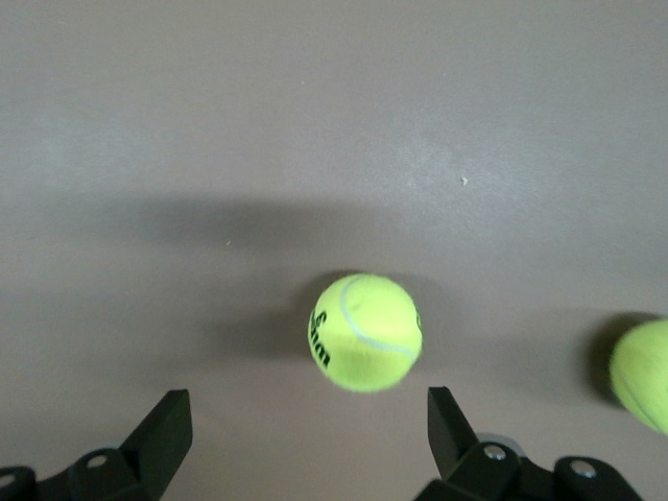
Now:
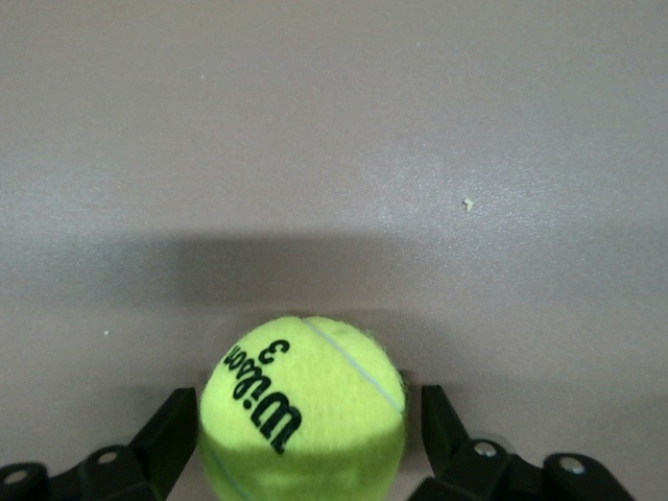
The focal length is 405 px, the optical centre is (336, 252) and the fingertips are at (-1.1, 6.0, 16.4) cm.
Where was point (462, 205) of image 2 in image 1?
[461, 181]
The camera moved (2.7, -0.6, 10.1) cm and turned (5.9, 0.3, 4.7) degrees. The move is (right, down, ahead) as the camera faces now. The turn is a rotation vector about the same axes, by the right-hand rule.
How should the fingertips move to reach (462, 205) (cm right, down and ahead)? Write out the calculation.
Same point in image 1: (461, 181)
Lens distortion: small
With the camera's turn undone = (461, 181) rotated by (-5.9, -0.3, -4.7) degrees = (453, 214)
Shift in x = 453 - 462 = -9 px, too small to triangulate
Estimated depth: about 15.7 cm
Right of the camera = (x - centre x) * depth / focal length = (462 - 336) * 15.7 / 405 = 4.9 cm
Down from the camera = (y - centre y) * depth / focal length = (205 - 252) * 15.7 / 405 = -1.8 cm
From the fingertips = (right, down, depth) - fingertips = (4.9, -1.8, 15.7) - (-1.1, 6.0, 16.4) = (6.0, -7.8, -0.7) cm
Between the fingers? no
